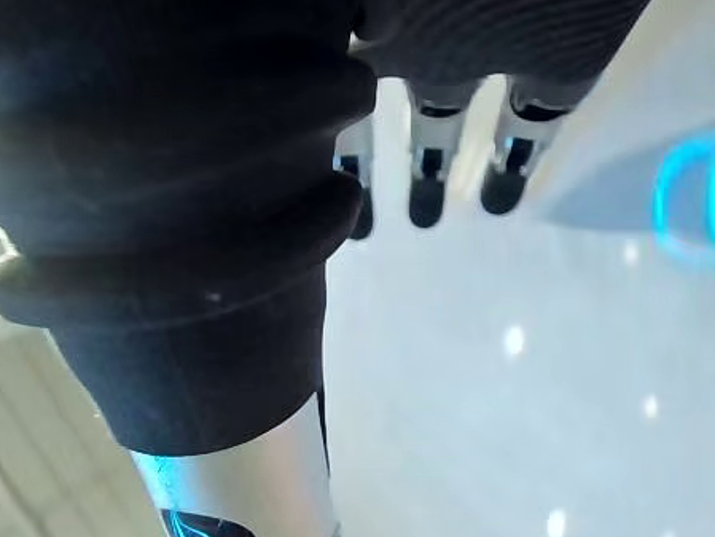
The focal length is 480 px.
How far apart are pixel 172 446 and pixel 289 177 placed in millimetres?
46

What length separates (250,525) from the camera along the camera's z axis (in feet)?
0.279

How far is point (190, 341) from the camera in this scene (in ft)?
0.207

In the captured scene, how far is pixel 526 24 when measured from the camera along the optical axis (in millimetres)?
77

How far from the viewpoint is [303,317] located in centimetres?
7.1

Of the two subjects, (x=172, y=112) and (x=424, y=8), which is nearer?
(x=172, y=112)

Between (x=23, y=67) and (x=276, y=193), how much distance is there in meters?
0.026

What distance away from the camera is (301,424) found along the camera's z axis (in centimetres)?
8.1

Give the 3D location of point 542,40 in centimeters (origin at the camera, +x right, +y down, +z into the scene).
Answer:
(3.1, -3.8, 8.0)

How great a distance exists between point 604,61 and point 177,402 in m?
0.094

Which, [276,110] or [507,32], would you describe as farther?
[507,32]

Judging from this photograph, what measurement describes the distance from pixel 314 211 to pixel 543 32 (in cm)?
5.0

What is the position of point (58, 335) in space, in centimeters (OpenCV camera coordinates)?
(-3.7, 0.8, 6.4)

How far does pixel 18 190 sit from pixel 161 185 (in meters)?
0.014

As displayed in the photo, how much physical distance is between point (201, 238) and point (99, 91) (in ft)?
0.056

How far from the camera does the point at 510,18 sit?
76 mm

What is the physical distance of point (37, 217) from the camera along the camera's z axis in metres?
0.054

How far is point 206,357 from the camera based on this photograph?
0.065 metres

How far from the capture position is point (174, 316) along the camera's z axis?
2.26 inches

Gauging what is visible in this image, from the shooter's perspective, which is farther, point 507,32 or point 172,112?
point 507,32

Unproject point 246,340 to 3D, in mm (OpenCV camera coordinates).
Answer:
(-15, 10, 66)
